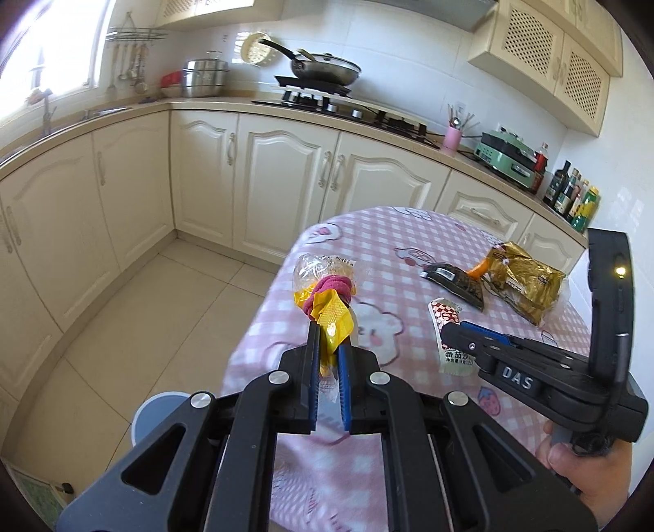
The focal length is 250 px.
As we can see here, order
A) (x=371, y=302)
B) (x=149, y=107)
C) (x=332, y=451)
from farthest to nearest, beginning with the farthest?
(x=149, y=107)
(x=371, y=302)
(x=332, y=451)

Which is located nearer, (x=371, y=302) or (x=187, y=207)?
(x=371, y=302)

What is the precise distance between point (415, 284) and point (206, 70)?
148.1 cm

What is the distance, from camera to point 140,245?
98.9 cm

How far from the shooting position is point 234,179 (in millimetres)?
981

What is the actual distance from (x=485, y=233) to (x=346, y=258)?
14.62 inches

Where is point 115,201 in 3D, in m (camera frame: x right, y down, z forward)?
(-0.868, -0.271, 0.745)

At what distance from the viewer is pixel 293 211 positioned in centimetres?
100.6

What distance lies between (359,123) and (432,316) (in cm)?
75.5

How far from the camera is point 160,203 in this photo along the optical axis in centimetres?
104.6

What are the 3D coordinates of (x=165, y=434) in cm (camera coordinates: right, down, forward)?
(-4.3, 4.5, 4.6)

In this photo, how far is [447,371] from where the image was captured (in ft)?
0.614

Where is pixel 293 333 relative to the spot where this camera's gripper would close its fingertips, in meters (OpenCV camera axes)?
(-0.026, 0.016, 0.059)

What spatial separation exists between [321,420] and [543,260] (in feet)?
3.865

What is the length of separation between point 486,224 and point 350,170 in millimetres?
558

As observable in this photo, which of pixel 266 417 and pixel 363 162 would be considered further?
pixel 363 162

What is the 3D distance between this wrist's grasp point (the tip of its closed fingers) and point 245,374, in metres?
0.102

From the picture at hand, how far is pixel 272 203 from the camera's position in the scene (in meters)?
1.009

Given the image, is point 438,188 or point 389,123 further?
point 389,123

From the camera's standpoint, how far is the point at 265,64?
3.578ft

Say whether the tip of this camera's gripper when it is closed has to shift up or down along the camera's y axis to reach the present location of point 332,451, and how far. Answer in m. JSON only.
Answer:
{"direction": "down", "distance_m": 0.079}

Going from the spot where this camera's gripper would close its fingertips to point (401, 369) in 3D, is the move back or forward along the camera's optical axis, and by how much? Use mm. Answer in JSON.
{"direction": "forward", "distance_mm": 52}

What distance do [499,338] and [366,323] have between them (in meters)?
0.115

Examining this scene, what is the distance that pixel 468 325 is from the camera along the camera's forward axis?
0.617 feet

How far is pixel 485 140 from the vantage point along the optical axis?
90.8 centimetres

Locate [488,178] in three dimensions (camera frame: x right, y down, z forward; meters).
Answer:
(0.572, -0.315, 0.722)

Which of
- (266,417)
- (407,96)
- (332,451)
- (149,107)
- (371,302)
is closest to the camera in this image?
(266,417)
